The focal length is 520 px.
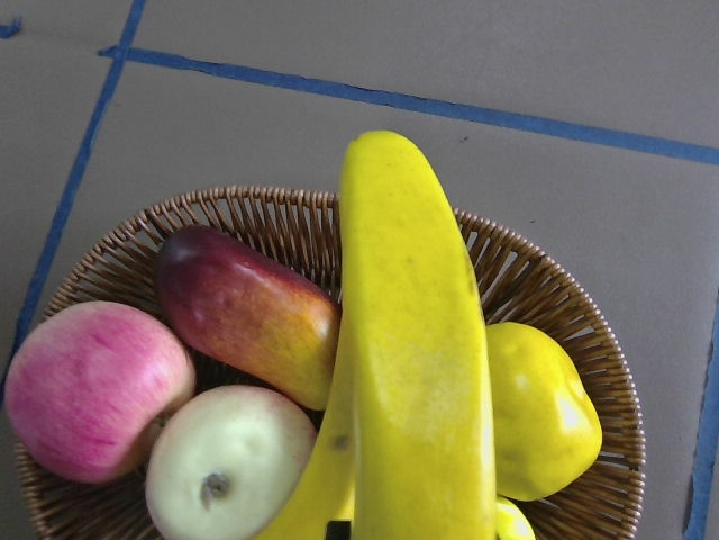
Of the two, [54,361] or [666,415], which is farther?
[666,415]

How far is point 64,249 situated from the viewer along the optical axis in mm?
336

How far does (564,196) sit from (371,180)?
0.652ft

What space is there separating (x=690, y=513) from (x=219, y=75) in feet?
1.231

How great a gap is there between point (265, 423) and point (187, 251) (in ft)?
0.310

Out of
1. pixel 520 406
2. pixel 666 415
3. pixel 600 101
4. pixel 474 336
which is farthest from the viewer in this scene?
pixel 600 101

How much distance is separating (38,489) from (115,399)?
0.297ft

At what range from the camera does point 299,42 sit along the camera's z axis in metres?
0.344

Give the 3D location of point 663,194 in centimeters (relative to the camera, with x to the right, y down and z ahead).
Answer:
(17.4, -4.3, 29.8)

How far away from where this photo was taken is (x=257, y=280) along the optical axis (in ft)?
0.825

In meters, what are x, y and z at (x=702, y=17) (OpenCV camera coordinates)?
(0.208, -0.153, 0.314)

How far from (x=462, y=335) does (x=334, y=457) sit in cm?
7.3

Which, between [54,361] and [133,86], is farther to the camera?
[133,86]

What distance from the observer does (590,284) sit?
0.293m

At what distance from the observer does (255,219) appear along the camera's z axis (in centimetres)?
28.9

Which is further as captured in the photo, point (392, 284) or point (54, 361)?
point (54, 361)

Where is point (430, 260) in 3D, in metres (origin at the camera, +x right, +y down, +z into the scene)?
(0.017, -0.002, 0.127)

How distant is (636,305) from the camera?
289mm

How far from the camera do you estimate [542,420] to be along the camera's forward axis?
0.695 ft

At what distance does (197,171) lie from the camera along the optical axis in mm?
335

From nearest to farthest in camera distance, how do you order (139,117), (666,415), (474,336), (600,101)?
(474,336) → (666,415) → (600,101) → (139,117)

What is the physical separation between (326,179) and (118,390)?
0.551ft

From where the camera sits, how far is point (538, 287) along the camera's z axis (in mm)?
263
